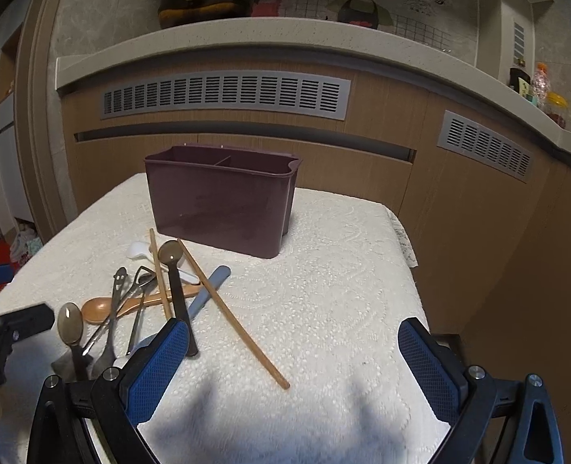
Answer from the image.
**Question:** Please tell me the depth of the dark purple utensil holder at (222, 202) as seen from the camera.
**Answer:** It's about 0.267 m away.

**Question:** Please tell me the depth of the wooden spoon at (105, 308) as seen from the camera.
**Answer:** It's about 0.187 m away.

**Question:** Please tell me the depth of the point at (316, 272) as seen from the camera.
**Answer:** It's about 0.282 m away.

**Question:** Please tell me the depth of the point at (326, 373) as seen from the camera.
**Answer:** It's about 0.174 m away.

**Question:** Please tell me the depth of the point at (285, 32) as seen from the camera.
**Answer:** It's about 0.328 m away.

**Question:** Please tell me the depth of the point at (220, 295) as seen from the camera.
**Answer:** It's about 0.238 m away.

